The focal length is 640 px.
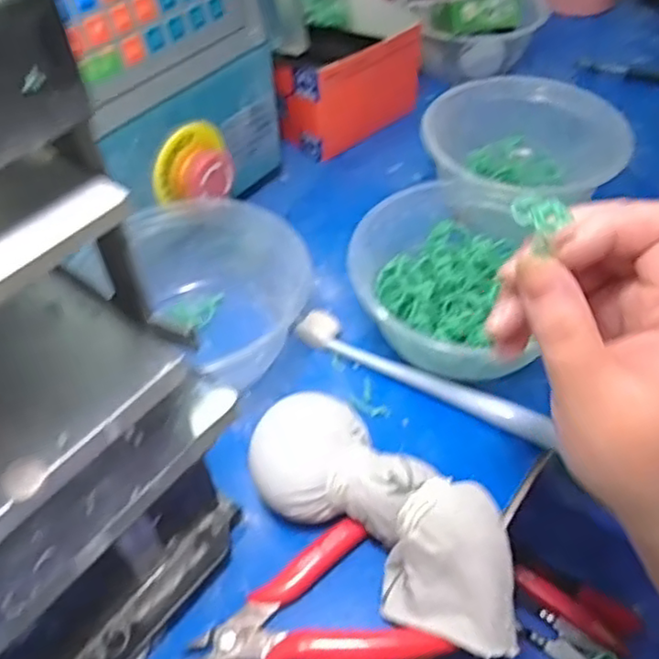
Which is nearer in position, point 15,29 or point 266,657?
point 15,29

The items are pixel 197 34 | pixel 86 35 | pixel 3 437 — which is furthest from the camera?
pixel 197 34

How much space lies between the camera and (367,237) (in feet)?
1.242

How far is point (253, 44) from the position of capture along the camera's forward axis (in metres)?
0.418

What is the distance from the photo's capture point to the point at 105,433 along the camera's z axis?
18.6 cm

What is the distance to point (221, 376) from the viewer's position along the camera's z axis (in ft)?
1.270

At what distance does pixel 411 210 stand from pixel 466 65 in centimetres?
24.3

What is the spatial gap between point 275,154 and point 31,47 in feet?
1.185

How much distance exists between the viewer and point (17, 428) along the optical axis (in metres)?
0.193

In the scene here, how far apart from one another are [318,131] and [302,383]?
21.9 centimetres

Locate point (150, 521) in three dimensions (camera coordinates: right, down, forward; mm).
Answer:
(-76, 81, 272)

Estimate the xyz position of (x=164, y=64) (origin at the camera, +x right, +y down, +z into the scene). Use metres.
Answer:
(-0.094, -0.152, 0.372)

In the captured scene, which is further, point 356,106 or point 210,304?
point 356,106

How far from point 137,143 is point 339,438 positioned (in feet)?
0.695

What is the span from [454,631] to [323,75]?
1.235 feet

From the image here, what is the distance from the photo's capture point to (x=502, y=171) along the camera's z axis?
465 millimetres

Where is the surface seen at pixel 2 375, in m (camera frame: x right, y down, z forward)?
(-0.105, 0.015, 0.207)

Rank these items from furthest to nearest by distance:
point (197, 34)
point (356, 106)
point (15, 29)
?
point (356, 106) > point (197, 34) > point (15, 29)

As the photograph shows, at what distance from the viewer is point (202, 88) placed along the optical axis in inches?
15.89

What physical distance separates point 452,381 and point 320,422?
88mm

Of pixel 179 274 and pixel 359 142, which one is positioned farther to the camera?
pixel 359 142

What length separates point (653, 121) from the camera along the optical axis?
1.751 ft

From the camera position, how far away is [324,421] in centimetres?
31.5
